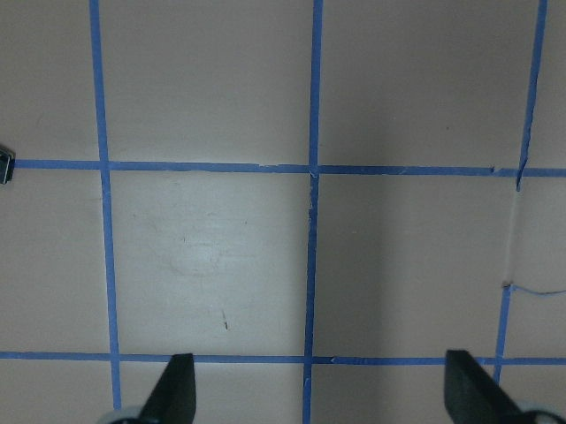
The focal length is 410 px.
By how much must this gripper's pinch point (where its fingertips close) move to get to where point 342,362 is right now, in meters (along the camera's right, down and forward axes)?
(0.060, 0.131, 0.358)

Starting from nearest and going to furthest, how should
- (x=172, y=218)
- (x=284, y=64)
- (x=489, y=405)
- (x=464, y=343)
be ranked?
(x=489, y=405) → (x=284, y=64) → (x=172, y=218) → (x=464, y=343)

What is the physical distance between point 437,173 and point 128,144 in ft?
1.171

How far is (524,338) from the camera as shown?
517 mm

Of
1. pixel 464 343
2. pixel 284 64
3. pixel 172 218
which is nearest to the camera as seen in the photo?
pixel 284 64

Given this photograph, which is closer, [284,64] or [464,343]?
[284,64]

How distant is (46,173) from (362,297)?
1.313 ft

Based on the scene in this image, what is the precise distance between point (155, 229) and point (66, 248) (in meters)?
0.109

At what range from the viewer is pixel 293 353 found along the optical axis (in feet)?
1.696

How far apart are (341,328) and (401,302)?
8.1 cm

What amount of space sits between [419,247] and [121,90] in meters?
0.389

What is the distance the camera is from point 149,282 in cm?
49.8

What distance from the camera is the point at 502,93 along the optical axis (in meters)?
0.461

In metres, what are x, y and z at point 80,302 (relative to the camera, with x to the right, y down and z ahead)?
(-0.251, 0.109, 0.502)

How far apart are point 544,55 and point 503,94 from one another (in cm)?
6.0

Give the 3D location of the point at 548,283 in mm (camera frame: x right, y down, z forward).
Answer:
(324, 87, 504)

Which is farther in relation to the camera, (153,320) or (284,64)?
(153,320)

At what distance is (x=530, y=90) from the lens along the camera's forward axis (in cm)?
46.1

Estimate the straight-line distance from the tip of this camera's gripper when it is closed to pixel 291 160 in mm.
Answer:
335

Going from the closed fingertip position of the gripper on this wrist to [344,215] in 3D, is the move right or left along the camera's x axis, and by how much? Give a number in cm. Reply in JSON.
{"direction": "right", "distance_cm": 5.8}

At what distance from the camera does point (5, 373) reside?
1.698 feet

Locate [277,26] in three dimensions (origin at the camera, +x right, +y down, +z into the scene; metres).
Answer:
(-0.009, -0.204, 0.447)

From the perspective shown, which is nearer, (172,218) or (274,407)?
(172,218)

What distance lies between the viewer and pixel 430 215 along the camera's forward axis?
0.486m

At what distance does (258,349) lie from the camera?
515mm

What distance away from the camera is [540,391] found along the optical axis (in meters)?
0.530

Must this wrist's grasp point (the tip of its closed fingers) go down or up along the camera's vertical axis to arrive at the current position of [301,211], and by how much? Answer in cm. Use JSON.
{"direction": "up", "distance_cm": 6.0}
